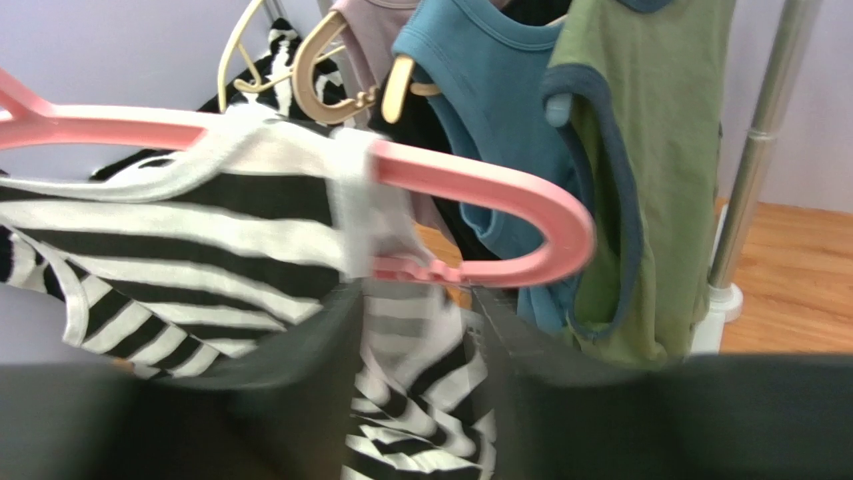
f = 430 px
Along the approach vector, what's the offset from the TCP to the fabric seen at (644, 147)? Roughly is fine. Approximately 7 inches.
Which way is the fabric seen at (644, 147), left or right of the gripper jaws? Right.
